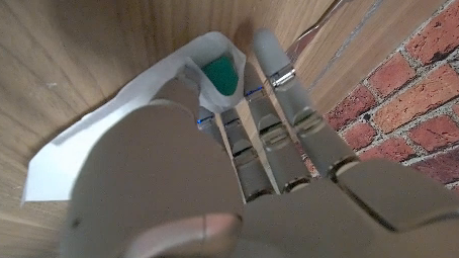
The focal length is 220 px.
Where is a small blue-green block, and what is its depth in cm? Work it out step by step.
Pixel: (220, 74)
Opposite edges: (212, 83), (235, 69)
Apparent size = √((235 − 212)² + (83 − 69)²) = 27 px
Real size ≈ 1.5 cm
Depth = focal length × real size ÷ apparent size = 220 × 1.5 ÷ 27 = 12.2 cm
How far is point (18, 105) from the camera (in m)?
0.099
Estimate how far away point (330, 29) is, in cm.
21.4
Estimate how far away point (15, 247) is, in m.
0.212
